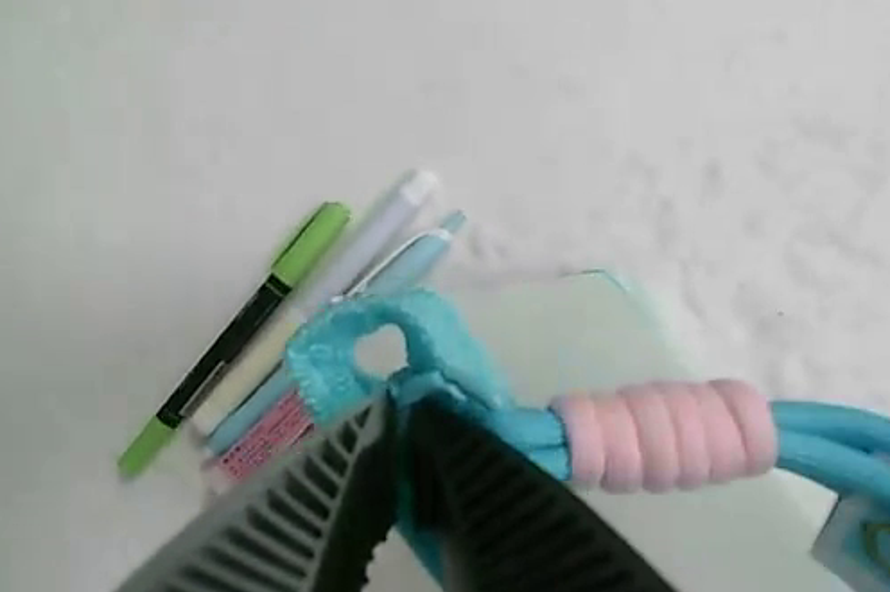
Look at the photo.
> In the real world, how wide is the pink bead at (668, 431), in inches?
0.6 in
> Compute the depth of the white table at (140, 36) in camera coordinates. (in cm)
35.2 cm
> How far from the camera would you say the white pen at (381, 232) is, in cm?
31.9 cm
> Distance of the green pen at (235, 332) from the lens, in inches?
12.4 in
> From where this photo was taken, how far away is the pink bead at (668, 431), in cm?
12.0 cm
